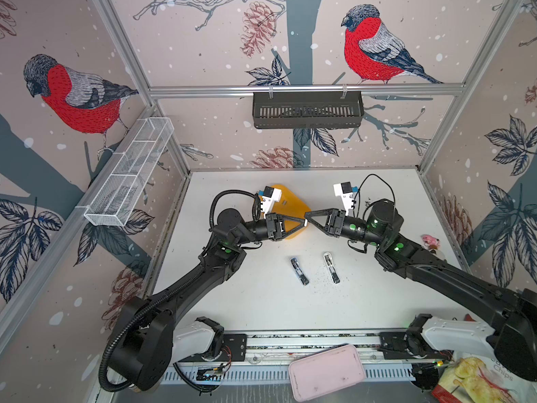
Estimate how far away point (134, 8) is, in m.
0.76
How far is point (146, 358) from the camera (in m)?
0.40
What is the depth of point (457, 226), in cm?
101.4
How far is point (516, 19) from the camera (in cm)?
74.9
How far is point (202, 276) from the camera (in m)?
0.53
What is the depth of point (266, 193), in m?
0.68
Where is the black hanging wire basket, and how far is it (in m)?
(286, 110), 1.081 m
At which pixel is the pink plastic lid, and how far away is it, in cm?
(313, 377), 68.1 cm
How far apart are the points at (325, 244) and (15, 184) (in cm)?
87.0
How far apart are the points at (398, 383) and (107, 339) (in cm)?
87.5
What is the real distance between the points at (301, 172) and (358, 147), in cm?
30.3
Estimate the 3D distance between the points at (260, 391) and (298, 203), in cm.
64.7
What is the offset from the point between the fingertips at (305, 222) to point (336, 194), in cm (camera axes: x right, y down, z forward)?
8.2, -7.6, -1.4
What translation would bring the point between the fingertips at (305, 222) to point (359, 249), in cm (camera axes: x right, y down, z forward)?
13.6, 6.2, -3.9
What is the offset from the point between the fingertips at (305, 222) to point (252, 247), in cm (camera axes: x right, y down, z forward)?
-14.0, 6.7, -0.6
